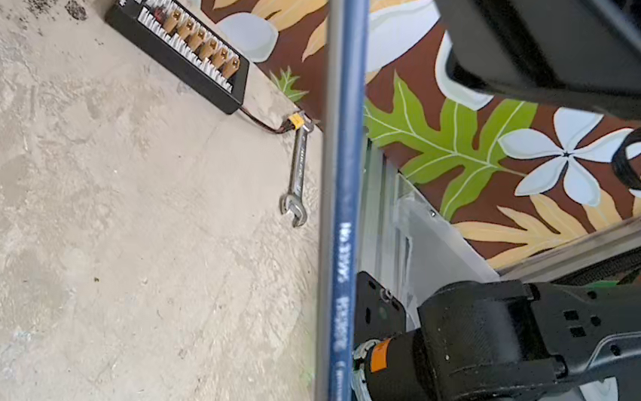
Prompt: Need the closer of the spot at pixel <535, 15> and the spot at pixel <10, 29> to the camera.
Response: Closer: the spot at pixel <535, 15>

Prompt: Estimate how far from the lens the spot at pixel <218, 329> is. Round it.
Response: I'd say 37 centimeters.

Prompt: Am I right that the spot at pixel <614, 371> is closer to the camera than the spot at pixel <493, 19>, or not? Write 1 for yes and 0 for no.
Response: 0

Prompt: Depth reading at the spot at pixel <459, 349>? Round it.
Response: 38 centimeters or so.

Prompt: So how far away from us is the spot at pixel <19, 381> in this picture? Round it.
Response: About 26 centimeters.

